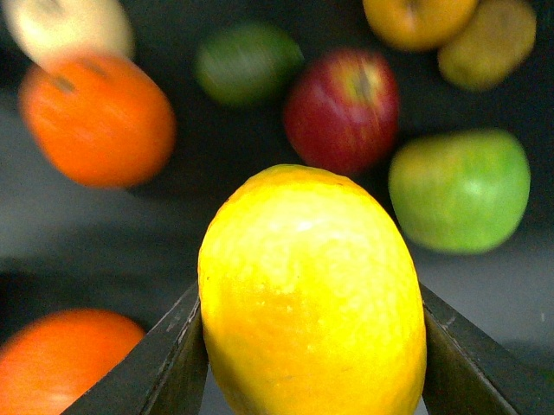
The bright yellow oval lemon at pixel [307, 259] and pixel [214, 163]: distance in centimetres? No need to be exact.

24

How far from the camera would you say the bright yellow oval lemon at pixel [307, 259] is in centimetres? No need to be exact.

7

camera distance: pixel [177, 327] less than pixel [435, 111]?

Yes

So how far away from us is pixel [344, 291] in this picture in centimetres? No need to be exact.

7

Estimate how far from the lens pixel [434, 13] is. Use centimetres. No need to be exact.

26

